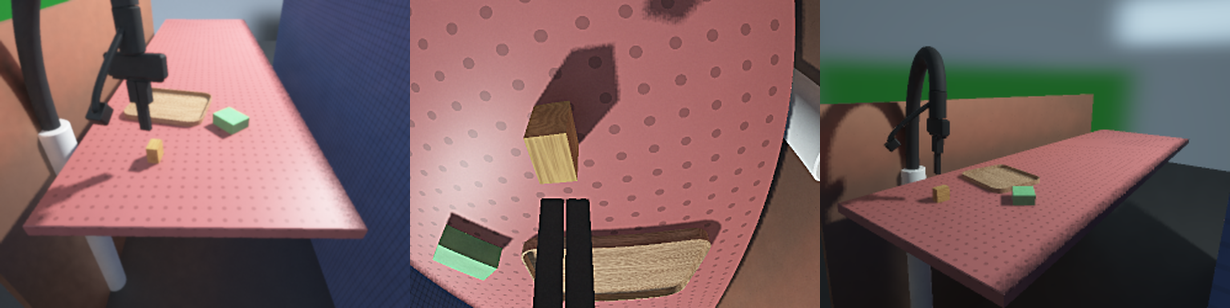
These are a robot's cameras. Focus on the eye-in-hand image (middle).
Comparing how far the block seen at (553,143) and the box seen at (467,253) are from the camera, the nearer is the block.
Comparing how far the tray seen at (638,264) and the point at (719,36) are from the camera, the nearer is the point at (719,36).
Comparing how far the point at (611,127) and the point at (516,84) are from the camera, the nearer is the point at (516,84).
Comparing how far the point at (752,122) and the point at (614,32) are from the camera, the nearer is the point at (614,32).
Comparing how far the point at (452,25) and the point at (474,194) are from the camera, the nearer is the point at (452,25).
In the real scene, the tray seen at (638,264) and the block seen at (553,143) are separated by 10.6 inches, point to point.
From the box seen at (467,253) to the point at (452,25) it is 10.6 inches.
The distance of the point at (752,122) from the point at (614,32) is about 5.8 inches.
